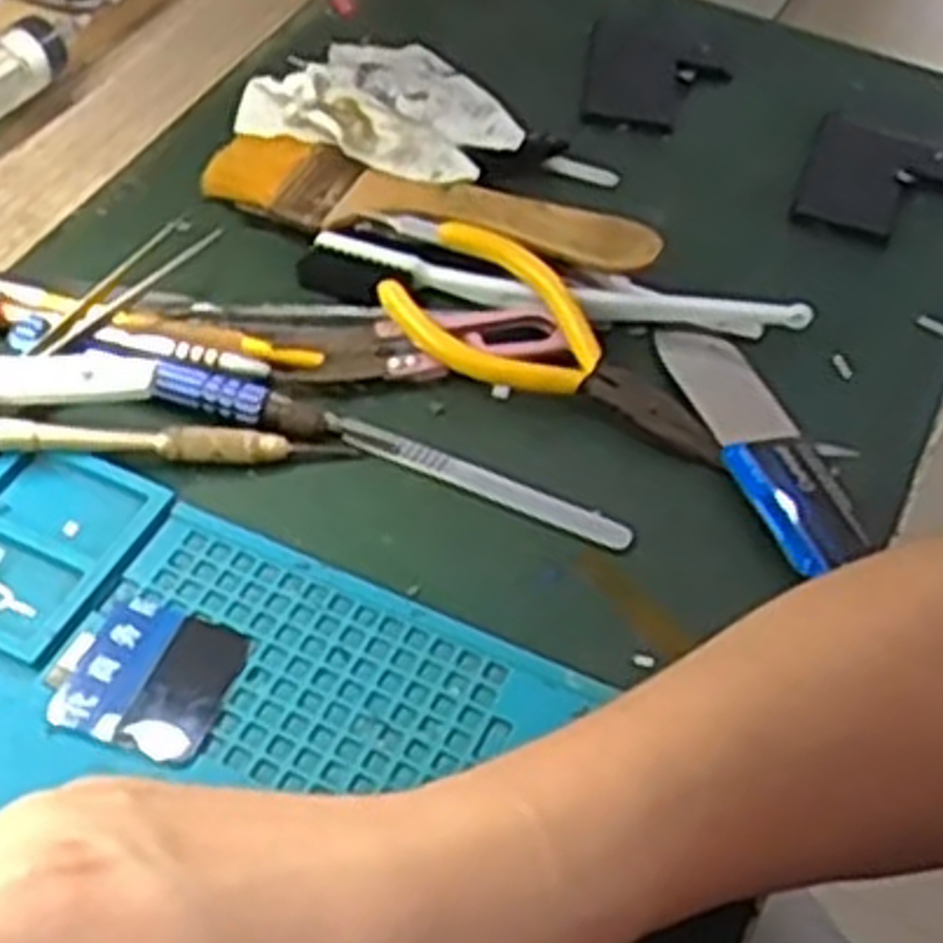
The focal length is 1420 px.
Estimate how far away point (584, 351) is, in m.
0.449
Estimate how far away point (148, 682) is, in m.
0.377
